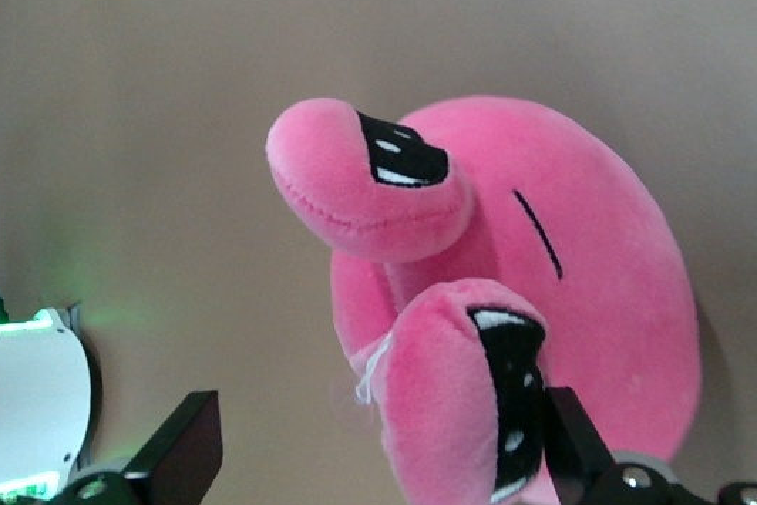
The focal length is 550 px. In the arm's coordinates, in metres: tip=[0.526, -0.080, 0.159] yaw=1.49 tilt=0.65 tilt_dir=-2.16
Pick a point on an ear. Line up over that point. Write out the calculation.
Ear: pixel (376, 191)
Spot straight below the gripper: (564, 351)
Gap right in the image ≈ 0.013 m (measured parallel to the ground, though from here the point appears left of the landing spot)
Gap up in the image ≈ 0.058 m
Image right, in the arm's axes = (cos(yaw), sin(yaw)) = (cos(1.49), sin(1.49)) = (0.081, 0.997)
Image up, in the arm's axes = (-sin(yaw), cos(yaw)) = (-0.997, 0.081)
Move = gap right × image right + gap up × image up = 0.013 × (0.081, 0.997) + 0.058 × (-0.997, 0.081) = (-0.057, 0.018) m
Target = tip + move = (0.526, -0.080) + (-0.057, 0.018) = (0.469, -0.062) m
Length of the move = √((-0.057)² + 0.018²) = 0.060 m
Lined up already (within 0.02 m)? 0.060 ≥ 0.02, so no
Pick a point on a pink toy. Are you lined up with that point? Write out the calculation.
Pink toy: pixel (508, 265)
Spot straight below the gripper: (564, 351)
Gap right in the image ≈ 0.031 m (measured parallel to the ground, though from here the point appears left of the landing spot)
Gap up in the image ≈ 0.040 m
Image right, in the arm's axes = (cos(yaw), sin(yaw)) = (cos(1.49), sin(1.49)) = (0.081, 0.997)
Image up, in the arm's axes = (-sin(yaw), cos(yaw)) = (-0.997, 0.081)
Move = gap right × image right + gap up × image up = 0.031 × (0.081, 0.997) + 0.040 × (-0.997, 0.081) = (-0.037, 0.034) m
Target = tip + move = (0.526, -0.080) + (-0.037, 0.034) = (0.489, -0.046) m
Length of the move = √((-0.037)² + 0.034²) = 0.050 m
Lined up (within 0.02 m)? 0.050 ≥ 0.02, so no
